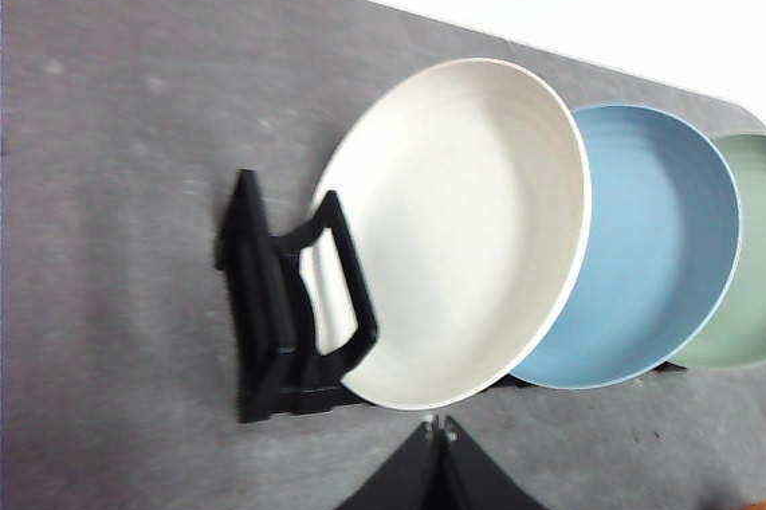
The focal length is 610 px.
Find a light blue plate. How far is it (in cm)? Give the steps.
Location: (663, 246)
Edges: (608, 384), (671, 118)
Apparent size = sqrt((671 - 608)^2 + (384 - 118)^2) = 273 px
Physical size: about 17.9 cm
Distance = focal length * physical size / apparent size = 610 * 17.9 / 273 = 40.0 cm
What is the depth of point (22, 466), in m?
0.284
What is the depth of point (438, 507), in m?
0.116
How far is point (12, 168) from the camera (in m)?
0.366
